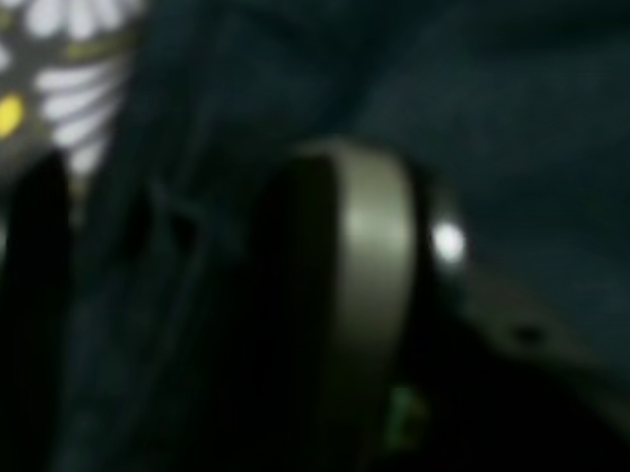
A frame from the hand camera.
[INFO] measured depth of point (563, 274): 131 mm.
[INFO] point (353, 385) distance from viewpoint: 91 mm.
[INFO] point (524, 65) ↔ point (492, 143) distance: 14 mm.
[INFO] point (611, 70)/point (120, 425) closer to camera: Point (120, 425).
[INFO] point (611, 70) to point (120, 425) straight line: 90 mm.
